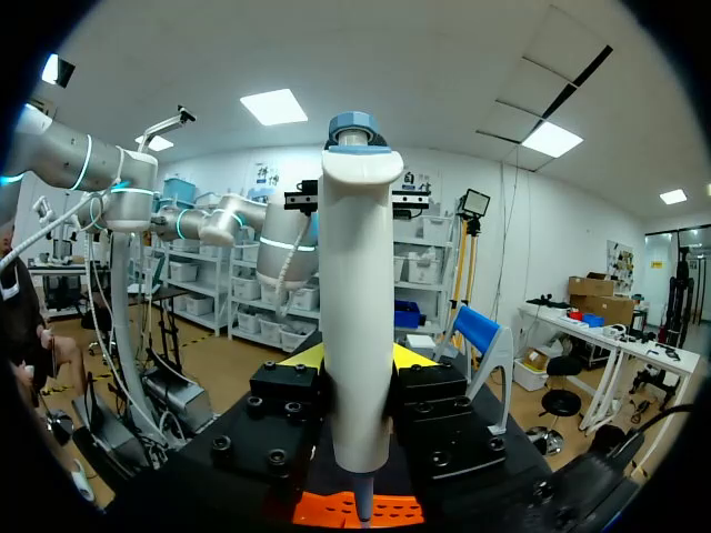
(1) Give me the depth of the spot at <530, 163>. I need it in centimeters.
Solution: 236.2 centimeters
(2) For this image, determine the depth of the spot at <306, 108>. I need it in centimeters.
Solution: 205.0 centimeters
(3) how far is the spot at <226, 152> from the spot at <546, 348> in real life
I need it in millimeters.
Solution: 5463 millimeters
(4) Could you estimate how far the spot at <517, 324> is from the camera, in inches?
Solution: 99.3 inches
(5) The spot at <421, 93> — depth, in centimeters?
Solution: 165.0 centimeters
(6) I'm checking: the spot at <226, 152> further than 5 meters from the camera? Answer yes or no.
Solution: no
